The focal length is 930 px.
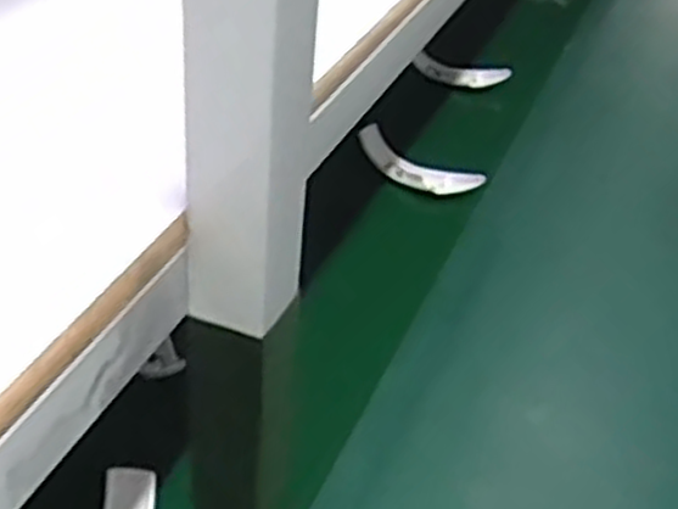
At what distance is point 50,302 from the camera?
0.425m

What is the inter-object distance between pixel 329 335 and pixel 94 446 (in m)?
0.509

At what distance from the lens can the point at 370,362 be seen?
50.91 inches

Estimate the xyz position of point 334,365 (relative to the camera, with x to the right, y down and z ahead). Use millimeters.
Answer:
(-7, 155, 1296)

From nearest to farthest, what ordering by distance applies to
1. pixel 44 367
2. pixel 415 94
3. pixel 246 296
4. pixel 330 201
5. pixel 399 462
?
pixel 44 367 < pixel 246 296 < pixel 399 462 < pixel 330 201 < pixel 415 94

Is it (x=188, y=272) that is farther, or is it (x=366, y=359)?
(x=366, y=359)

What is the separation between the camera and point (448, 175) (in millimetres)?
1327

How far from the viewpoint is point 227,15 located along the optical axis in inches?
13.53

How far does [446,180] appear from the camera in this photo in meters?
1.323

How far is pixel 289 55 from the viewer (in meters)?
0.358

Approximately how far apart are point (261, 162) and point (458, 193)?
0.958 meters

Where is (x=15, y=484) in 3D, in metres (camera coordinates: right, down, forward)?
(-0.121, 0.085, 0.348)

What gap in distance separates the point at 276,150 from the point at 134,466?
1.752 ft

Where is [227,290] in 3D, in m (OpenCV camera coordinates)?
(-0.052, 0.017, 0.430)

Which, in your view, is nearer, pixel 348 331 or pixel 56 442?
pixel 56 442

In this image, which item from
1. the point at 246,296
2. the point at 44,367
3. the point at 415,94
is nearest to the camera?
the point at 44,367

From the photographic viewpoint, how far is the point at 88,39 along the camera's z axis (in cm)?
47.7

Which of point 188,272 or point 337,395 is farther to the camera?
point 337,395

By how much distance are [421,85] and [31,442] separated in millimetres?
1243

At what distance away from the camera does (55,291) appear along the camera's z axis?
16.70 inches

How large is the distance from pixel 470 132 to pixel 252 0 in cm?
127.7

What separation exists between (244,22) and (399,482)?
0.767 m

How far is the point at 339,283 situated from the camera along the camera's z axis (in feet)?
4.258
